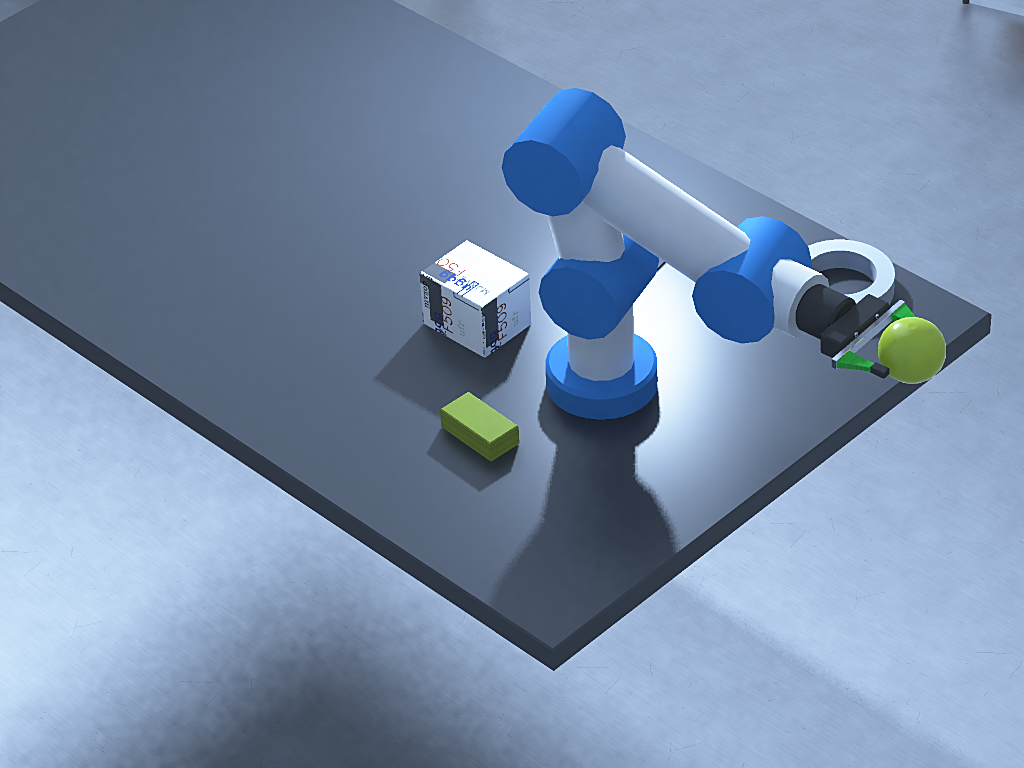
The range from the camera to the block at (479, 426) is 3.1 m.
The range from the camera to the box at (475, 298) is 3.2 m.
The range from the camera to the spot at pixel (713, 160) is 4.5 m.
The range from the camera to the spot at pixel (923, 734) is 3.6 m.
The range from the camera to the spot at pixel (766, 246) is 3.1 m.
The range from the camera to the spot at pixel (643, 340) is 3.2 m.
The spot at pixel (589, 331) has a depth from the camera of 3.1 m.
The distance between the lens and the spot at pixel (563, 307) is 3.1 m.
